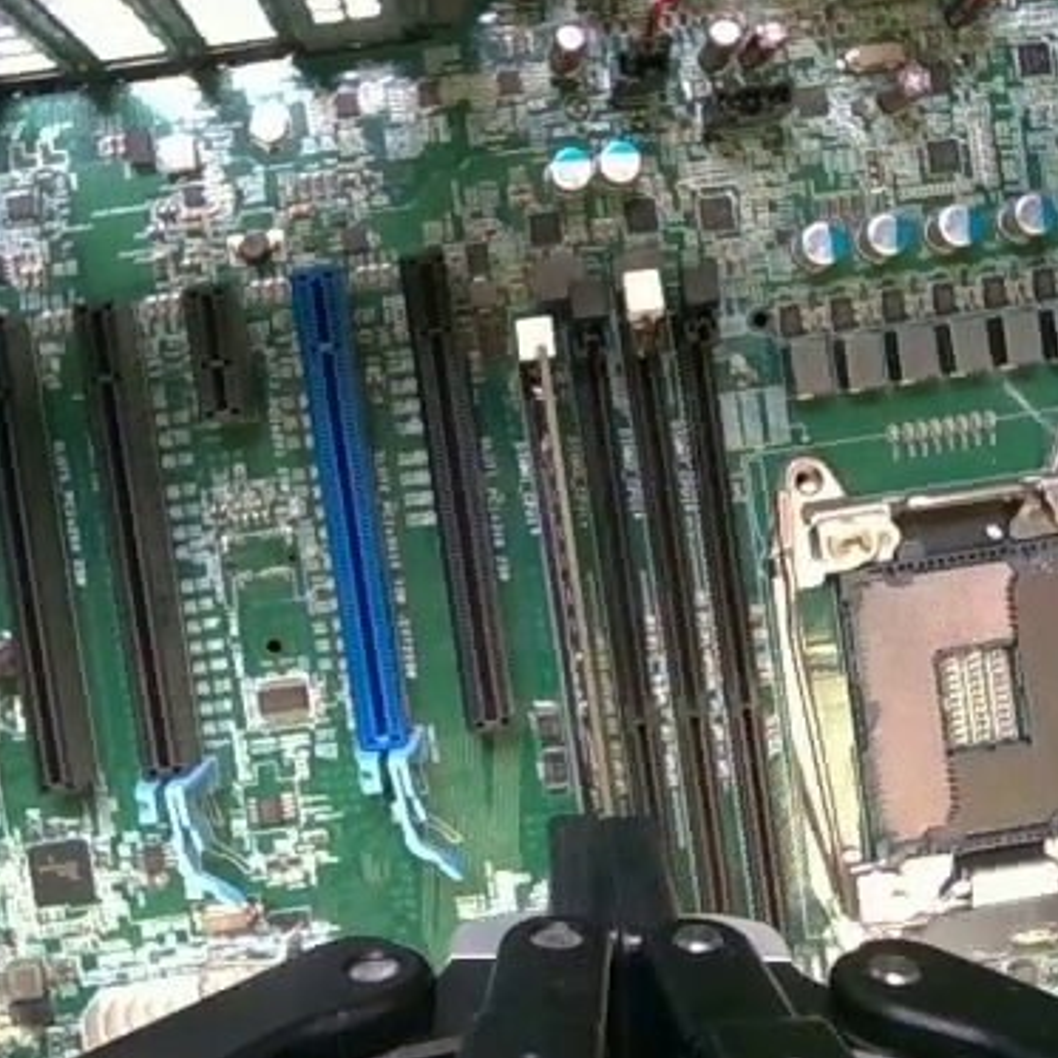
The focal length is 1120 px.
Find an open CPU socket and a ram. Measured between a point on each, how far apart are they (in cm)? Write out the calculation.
Open CPU socket: at (977, 693), depth ~ 22.0 cm
Ram: at (557, 594), depth ~ 21.6 cm
Gap across the image ~ 8.6 cm
Depth gap = 22.0 - 21.6 = 0.4 cm
Distance = sqrt(gap across the image**2 + depth gap**2) = sqrt(8.6**2 + 0.4**2) = 8.6 cm
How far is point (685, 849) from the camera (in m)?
0.217
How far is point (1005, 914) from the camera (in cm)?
21.3
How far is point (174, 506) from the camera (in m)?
0.216
